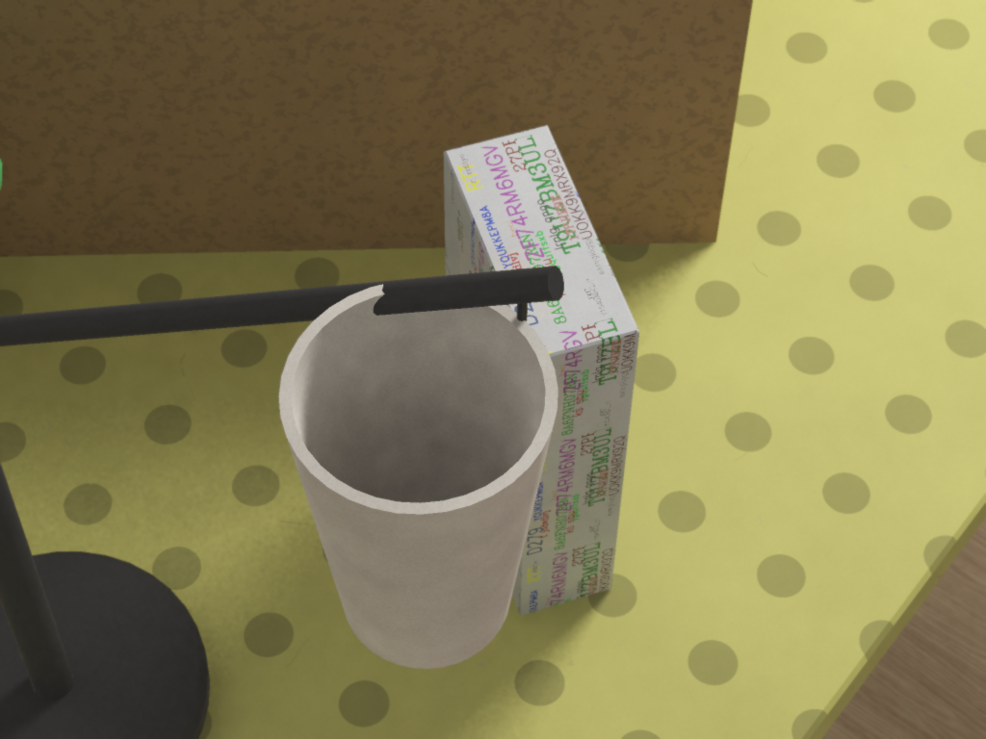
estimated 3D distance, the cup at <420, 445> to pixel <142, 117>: 312 mm
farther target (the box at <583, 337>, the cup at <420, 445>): the box
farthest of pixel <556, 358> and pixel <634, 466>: pixel <634, 466>
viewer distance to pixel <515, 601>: 845 mm
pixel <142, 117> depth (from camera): 863 mm
